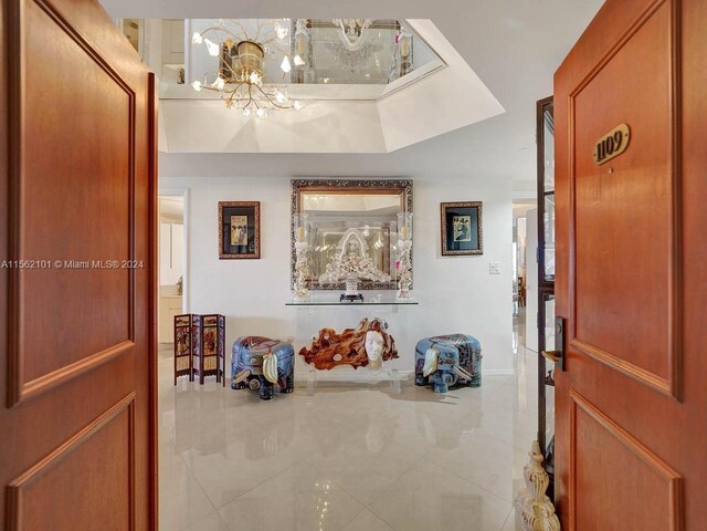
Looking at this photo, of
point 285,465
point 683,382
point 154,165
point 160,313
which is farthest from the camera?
point 160,313

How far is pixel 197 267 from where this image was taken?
3.38 m

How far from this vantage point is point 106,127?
0.85 meters

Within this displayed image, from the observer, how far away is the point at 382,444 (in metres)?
2.10

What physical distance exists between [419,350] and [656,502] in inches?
94.3

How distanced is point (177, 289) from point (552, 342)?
5.21m

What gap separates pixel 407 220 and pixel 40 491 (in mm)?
3132

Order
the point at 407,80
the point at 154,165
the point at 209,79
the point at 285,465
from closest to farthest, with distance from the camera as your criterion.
the point at 154,165, the point at 285,465, the point at 407,80, the point at 209,79

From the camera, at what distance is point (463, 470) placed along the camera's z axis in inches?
72.2

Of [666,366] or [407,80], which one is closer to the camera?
[666,366]

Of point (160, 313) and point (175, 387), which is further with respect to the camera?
point (160, 313)

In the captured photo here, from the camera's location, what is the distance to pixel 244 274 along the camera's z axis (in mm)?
3391

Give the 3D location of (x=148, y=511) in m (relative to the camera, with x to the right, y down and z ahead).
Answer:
(-0.74, 0.89, 1.05)

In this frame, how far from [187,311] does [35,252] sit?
121 inches

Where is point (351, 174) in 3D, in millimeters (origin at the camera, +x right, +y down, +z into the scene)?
(-19, -1033, 3279)

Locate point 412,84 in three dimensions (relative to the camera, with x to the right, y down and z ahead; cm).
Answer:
(48, -147, 236)

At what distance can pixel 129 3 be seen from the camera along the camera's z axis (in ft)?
4.05

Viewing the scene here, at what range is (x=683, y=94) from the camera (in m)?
0.60

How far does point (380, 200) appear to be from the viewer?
11.0 feet

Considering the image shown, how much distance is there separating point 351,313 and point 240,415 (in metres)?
1.49

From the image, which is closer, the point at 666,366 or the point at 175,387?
the point at 666,366

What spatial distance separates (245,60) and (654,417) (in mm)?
3024

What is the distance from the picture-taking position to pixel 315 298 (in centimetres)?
330
